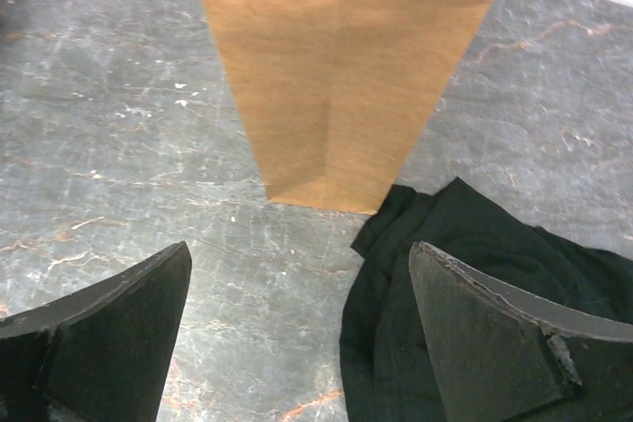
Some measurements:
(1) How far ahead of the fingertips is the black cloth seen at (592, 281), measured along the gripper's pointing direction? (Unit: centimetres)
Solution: Around 9.0 centimetres to go.
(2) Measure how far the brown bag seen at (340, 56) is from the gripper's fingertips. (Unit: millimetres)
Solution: Around 107 millimetres to the brown bag seen at (340, 56).
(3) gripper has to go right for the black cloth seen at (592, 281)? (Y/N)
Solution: Y.
